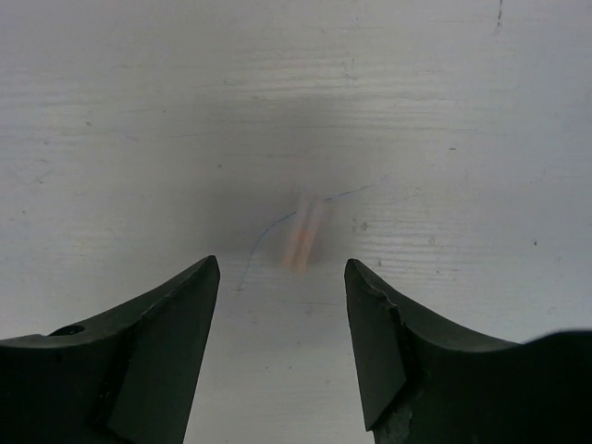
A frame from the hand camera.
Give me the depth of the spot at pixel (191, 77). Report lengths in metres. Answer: The camera is 0.169 metres from the spot at pixel (191, 77).
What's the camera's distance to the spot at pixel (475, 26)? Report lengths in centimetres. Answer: The camera is 16.1 centimetres from the spot at pixel (475, 26).
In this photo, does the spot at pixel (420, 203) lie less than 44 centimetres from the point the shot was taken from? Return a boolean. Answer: True
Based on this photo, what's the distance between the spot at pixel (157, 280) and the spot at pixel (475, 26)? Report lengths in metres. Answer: My estimate is 0.201 metres.
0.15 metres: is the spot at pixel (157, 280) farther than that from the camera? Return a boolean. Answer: True
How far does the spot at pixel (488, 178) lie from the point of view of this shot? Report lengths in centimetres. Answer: 17.9 centimetres, roughly.
